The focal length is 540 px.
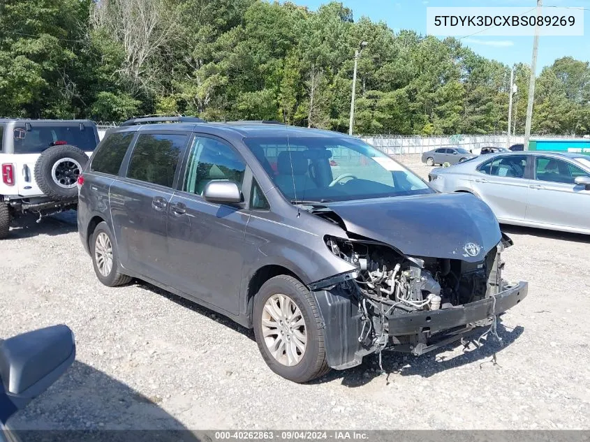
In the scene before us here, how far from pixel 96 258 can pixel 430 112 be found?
7084cm

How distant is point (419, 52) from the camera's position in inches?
2820

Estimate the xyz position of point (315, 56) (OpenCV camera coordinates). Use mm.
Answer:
(2055, -16655, 54656)

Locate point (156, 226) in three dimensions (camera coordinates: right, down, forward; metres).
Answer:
(-1.33, 0.05, 5.16)

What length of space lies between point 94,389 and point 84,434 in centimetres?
62

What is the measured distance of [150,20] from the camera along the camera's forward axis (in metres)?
45.3

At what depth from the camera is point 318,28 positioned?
193 ft

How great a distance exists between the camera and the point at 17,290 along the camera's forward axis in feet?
20.3

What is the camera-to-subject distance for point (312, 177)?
4.59m

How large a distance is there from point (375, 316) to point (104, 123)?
35.6 m

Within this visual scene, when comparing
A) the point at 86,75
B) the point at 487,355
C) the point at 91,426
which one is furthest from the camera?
the point at 86,75

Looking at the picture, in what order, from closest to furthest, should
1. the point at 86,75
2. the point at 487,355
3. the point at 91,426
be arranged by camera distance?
the point at 91,426 → the point at 487,355 → the point at 86,75

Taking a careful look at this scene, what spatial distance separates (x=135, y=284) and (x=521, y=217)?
22.3 feet

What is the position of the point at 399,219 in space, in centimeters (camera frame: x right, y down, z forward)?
(75, -1, 387)

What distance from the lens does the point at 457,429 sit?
3.46 metres

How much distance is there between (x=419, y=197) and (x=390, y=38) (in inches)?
2529

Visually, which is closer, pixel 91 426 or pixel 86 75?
pixel 91 426

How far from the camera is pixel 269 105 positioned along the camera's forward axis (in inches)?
2000

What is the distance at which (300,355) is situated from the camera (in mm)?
3920

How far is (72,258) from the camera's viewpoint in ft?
25.3

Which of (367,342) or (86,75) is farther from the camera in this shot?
(86,75)

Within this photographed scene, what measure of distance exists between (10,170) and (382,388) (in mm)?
7426
